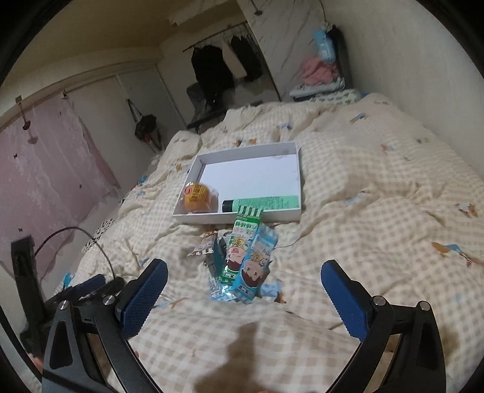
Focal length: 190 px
Ranking the shallow white box and the green snack packet at 247,220 by distance from the camera, which comes out farther? The shallow white box
Edge to edge, how wide is the green snack packet at 247,220? 33 millimeters
